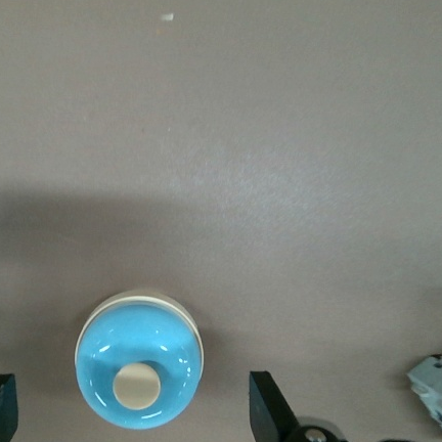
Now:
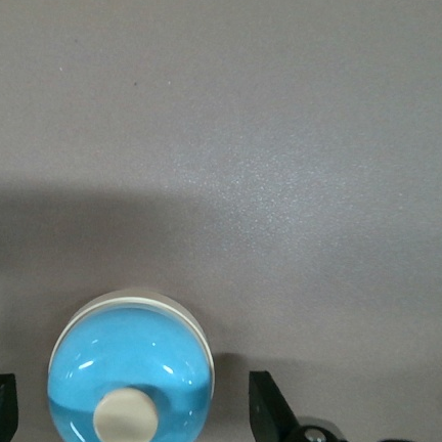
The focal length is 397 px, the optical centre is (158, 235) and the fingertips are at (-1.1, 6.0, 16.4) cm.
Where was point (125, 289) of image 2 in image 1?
[134, 289]
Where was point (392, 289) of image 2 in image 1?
[344, 290]
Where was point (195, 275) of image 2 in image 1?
[190, 279]
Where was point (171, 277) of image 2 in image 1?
[170, 280]
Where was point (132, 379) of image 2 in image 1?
[141, 357]
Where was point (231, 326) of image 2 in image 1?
[217, 319]
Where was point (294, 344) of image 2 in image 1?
[266, 333]
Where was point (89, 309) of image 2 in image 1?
[107, 305]
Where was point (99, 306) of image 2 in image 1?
[115, 303]
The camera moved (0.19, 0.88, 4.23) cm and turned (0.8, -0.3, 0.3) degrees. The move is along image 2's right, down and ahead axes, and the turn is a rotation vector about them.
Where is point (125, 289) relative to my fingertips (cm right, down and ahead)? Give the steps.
Same point in image 1: (134, 289)
Lens distortion: small
Without the rotation = (134, 289) rotated by (-0.8, 0.3, -0.3) degrees = (136, 295)
Parallax in x = 136 − 125 = 11 px
Pixels from centre = 136 − 158 = -22 px
Depth = (focal length × move right − pixels from centre × move ahead) ÷ parallax = (397 × 0.19 − (-22) × 4.23) ÷ 11 = (75.43 − (-93.06)) ÷ 11 = 168.49 ÷ 11 = 15.3 cm
Right of the camera = (x − centre x) × depth ÷ focal length = (125 − 158) × 15.3 ÷ 397 = -1.3 cm
Down from the camera = (y − centre y) × depth ÷ focal length = (289 − 235) × 15.3 ÷ 397 = 2.1 cm
From the fingertips = (right, down, depth) − fingertips = (-1.3, 2.1, 15.3) − (-1.1, 6.0, 16.4) = (-0.2, -3.9, -1.1) cm
If I closed now, would that point be between the fingertips? no
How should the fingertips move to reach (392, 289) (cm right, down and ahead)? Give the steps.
Same point in image 1: (344, 290)
Lens distortion: small
Without the rotation = (344, 290) rotated by (-0.8, 0.3, -0.3) degrees = (347, 295)
Parallax in x = 347 − 392 = -45 px
Pixels from centre = 347 − 158 = 189 px
Depth = (focal length × move right − pixels from centre × move ahead) ÷ parallax = (397 × 0.19 − 189 × 4.23) ÷ (-45) = (75.43 − 799.47) ÷ (-45) = -724.04 ÷ (-45) = 16.1 cm
Right of the camera = (x − centre x) × depth ÷ focal length = (392 − 158) × 16.1 ÷ 397 = 9.5 cm
Down from the camera = (y − centre y) × depth ÷ focal length = (289 − 235) × 16.1 ÷ 397 = 2.2 cm
From the fingertips = (right, down, depth) − fingertips = (9.5, 2.2, 16.1) − (-1.1, 6.0, 16.4) = (10.6, -3.8, -0.3) cm
If I closed now, would that point be between the fingertips? no
